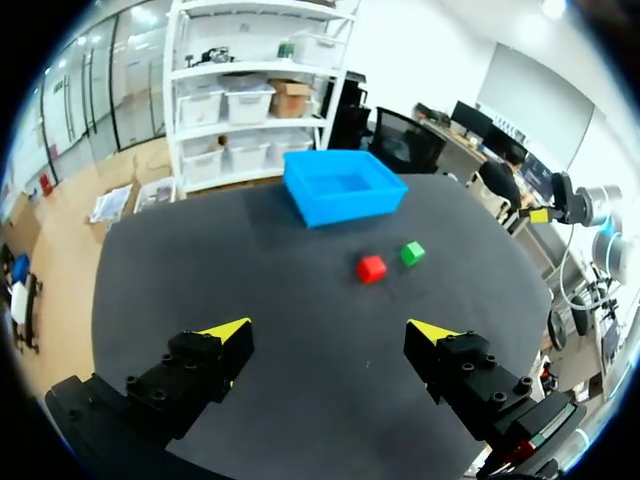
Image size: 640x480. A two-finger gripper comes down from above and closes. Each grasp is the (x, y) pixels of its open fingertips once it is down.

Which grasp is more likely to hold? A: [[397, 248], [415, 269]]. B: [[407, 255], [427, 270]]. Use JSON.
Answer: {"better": "A", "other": "finger_hits_object"}

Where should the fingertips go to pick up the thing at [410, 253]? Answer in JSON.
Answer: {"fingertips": [[400, 243], [419, 270]]}

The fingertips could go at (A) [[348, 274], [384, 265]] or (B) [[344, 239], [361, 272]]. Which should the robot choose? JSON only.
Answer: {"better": "A", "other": "finger_hits_object"}

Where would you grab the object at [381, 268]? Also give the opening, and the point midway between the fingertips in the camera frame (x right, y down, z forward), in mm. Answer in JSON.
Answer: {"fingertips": [[352, 254], [386, 291]], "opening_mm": 83, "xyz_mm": [65, 45, 333]}

